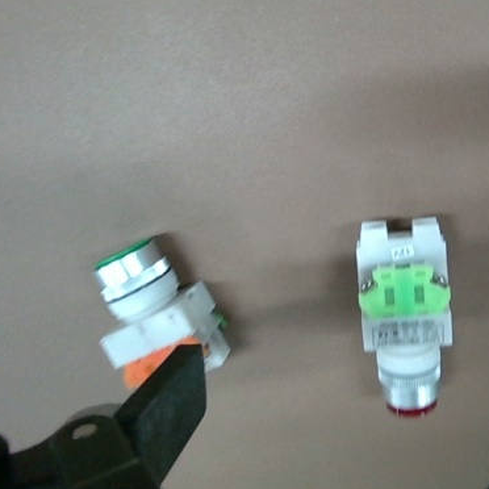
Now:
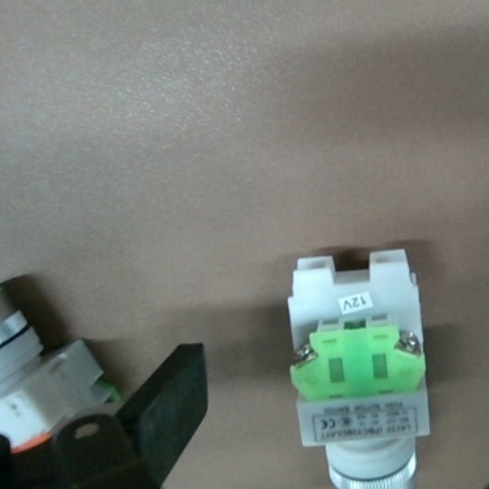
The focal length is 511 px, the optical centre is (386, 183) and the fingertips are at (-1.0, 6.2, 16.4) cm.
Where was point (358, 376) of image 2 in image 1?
[404, 301]
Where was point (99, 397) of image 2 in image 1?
[214, 322]
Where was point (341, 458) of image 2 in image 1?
[387, 361]
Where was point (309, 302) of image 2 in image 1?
[371, 251]
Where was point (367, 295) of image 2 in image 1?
[410, 246]
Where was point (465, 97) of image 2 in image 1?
[480, 113]
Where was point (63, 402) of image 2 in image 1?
[197, 319]
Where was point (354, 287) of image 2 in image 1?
[401, 241]
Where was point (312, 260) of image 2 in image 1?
[372, 223]
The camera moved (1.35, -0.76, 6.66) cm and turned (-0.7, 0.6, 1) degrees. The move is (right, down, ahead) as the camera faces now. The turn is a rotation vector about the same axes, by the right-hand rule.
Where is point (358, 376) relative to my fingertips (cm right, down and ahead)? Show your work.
Match in image 1: (404, 301)
Lens distortion: small
Without the rotation = (404, 301) rotated by (0.7, -0.6, -1) degrees = (401, 294)
Parallax in y = 294 - 376 = -82 px
Pixels from centre = 294 - 183 = 111 px
Depth = (focal length × move down - pixels from centre × move ahead) / parallax = (511 × (-0.76) - 111 × 6.66) / (-82) = (-388.36 - 739.26) / (-82) = -1127.62 / (-82) = 13.8 cm
Right of the camera = (x - centre x) × depth / focal length = (358 - 386) × 13.8 / 511 = -0.8 cm
Down from the camera = (y - centre y) × depth / focal length = (376 - 183) × 13.8 / 511 = 5.2 cm
From the fingertips = (right, down, depth) - fingertips = (-0.8, 5.2, 13.8) - (-1.0, 6.2, 16.4) = (0.2, -1.0, -2.6) cm
Between the fingers? maybe
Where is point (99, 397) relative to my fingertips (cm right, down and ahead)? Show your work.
Match in image 1: (214, 322)
Lens distortion: small
Without the rotation = (214, 322) rotated by (0.7, -0.6, -1) degrees = (211, 319)
Parallax in x = 211 - 99 = 112 px
Pixels from centre = 211 - 386 = -175 px
Depth = (focal length × move right - pixels from centre × move ahead) / parallax = (511 × 1.35 - (-175) × 6.66) / 112 = (689.85 - (-1165.5)) / 112 = 1855.35 / 112 = 16.6 cm
Right of the camera ≈ -9.5 cm
Down from the camera ≈ 7.1 cm
From the fingertips = (right, down, depth) - fingertips = (-9.5, 7.1, 16.6) - (-1.0, 6.2, 16.4) = (-8.5, 0.9, 0.2) cm
Between the fingers? no
